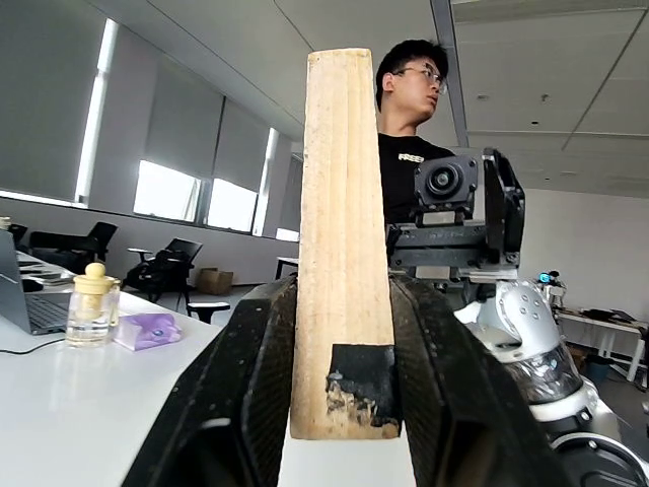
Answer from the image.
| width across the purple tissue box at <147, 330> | 82 mm |
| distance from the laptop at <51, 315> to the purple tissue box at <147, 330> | 278 mm |
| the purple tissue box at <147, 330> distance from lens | 744 mm |
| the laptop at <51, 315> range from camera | 786 mm |
